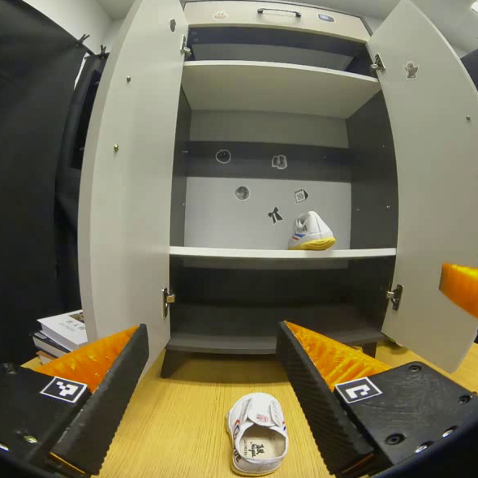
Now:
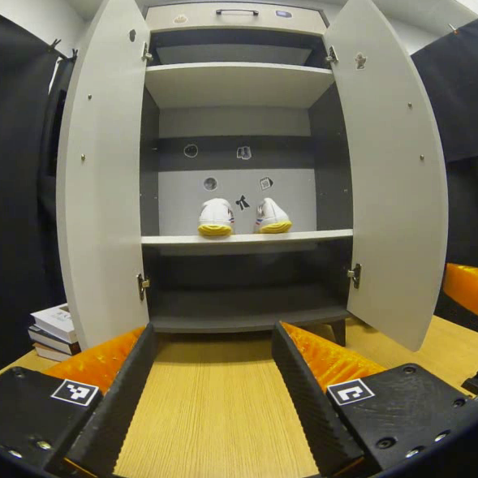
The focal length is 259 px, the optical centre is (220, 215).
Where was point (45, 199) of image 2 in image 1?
[64, 198]
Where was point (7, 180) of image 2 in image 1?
[21, 174]
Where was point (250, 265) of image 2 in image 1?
[279, 282]
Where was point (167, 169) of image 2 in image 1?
[197, 174]
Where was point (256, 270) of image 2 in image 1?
[284, 288]
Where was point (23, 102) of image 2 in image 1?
[47, 96]
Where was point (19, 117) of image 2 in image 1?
[41, 110]
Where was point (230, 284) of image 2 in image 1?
[256, 302]
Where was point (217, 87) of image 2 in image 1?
[259, 90]
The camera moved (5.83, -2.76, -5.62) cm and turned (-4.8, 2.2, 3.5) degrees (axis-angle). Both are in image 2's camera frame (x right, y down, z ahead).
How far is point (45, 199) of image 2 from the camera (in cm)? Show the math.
Same point in image 1: (64, 198)
Lens distortion: too large to triangulate
Depth by eye ≈ 86.8 cm
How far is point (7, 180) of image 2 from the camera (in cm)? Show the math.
Same point in image 1: (21, 174)
Lens distortion: too large to triangulate
Depth by eye ≈ 71.2 cm
